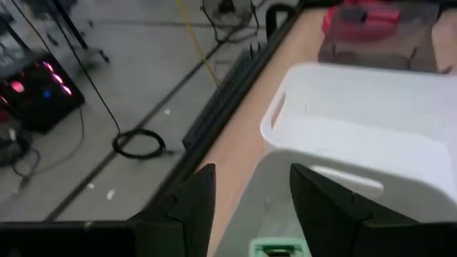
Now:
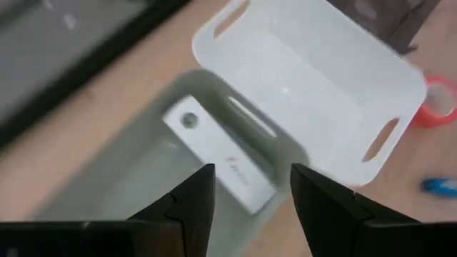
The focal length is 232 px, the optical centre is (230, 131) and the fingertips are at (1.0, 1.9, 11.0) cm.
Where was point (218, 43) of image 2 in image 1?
[277, 132]
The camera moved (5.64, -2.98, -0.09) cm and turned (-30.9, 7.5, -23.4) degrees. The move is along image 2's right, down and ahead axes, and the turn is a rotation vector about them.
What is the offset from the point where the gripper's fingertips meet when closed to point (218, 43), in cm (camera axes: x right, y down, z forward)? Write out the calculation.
Match in image 1: (277, 132)
Lens distortion: small
Corrected for the turn = (277, 132) rotated by (30.9, -7.5, 23.4) degrees = (273, 15)
Shift in x = 273 - 218 = 55 px
Pixels from centre = 273 - 230 = 43 px
Depth = (focal length × move right - pixels from centre × move ahead) / shift = (232 × 5.64 - 43 × (-0.09)) / 55 = (1308.48 - (-3.87)) / 55 = 1312.35 / 55 = 23.9 cm
Right of the camera = (x - centre x) × depth / focal length = (218 - 230) × 23.9 / 232 = -1.2 cm
Down from the camera = (y - centre y) × depth / focal length = (43 - 131) × 23.9 / 232 = -9.1 cm
From the fingertips = (right, down, depth) - fingertips = (-1.2, -9.1, 23.9) - (1.0, 1.9, 11.0) = (-2.2, -11.0, 12.9) cm
Is that point where the fingertips would close? no
